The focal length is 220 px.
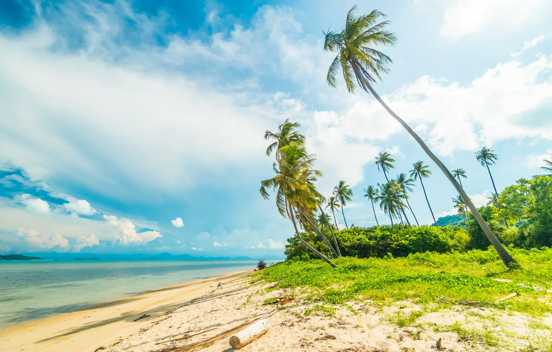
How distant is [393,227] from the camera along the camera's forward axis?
2512 cm

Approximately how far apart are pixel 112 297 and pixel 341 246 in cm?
2180

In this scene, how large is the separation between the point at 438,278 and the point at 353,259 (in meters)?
11.2

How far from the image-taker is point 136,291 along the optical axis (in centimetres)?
2316

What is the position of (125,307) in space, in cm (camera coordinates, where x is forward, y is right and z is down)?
(1493, -1007, 879)

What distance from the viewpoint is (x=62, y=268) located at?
65062 millimetres

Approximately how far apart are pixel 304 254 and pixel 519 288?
19146mm

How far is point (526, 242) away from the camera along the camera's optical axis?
16.5m

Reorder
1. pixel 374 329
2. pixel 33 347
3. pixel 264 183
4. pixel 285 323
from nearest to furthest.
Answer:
pixel 374 329, pixel 285 323, pixel 33 347, pixel 264 183

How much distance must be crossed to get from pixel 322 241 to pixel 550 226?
17.0m

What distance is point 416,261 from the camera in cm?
1555

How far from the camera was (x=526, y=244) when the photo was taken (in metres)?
16.4

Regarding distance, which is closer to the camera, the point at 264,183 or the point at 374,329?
the point at 374,329

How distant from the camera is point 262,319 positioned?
19.0 feet

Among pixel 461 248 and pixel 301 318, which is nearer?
pixel 301 318

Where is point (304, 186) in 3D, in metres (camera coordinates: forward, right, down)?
(15.67, 2.03, 0.74)

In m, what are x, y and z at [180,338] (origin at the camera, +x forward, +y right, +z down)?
(6.35, -2.74, 4.65)

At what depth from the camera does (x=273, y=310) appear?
723 centimetres

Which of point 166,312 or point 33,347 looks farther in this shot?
point 166,312

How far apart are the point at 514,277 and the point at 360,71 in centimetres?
1198

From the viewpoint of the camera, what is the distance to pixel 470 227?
20.6m

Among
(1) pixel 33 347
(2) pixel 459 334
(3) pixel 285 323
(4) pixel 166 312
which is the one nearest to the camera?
(2) pixel 459 334

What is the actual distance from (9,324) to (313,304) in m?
17.1
